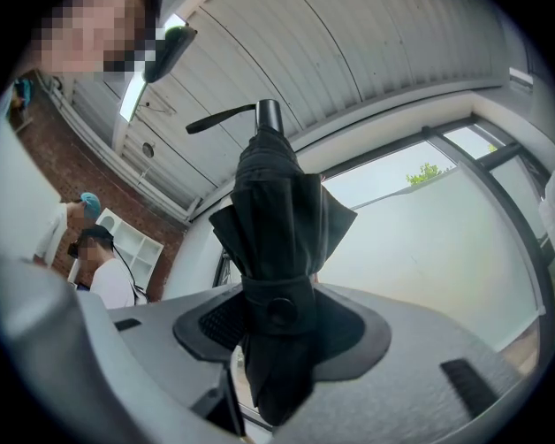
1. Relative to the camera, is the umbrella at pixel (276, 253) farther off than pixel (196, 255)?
No
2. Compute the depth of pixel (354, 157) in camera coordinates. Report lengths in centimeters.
115.0 centimeters
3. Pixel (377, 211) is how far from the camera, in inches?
32.2 inches
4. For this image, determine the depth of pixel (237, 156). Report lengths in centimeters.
155.6 centimeters
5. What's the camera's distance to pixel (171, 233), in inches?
77.6 inches
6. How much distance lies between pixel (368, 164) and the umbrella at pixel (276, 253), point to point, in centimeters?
142.8 centimeters
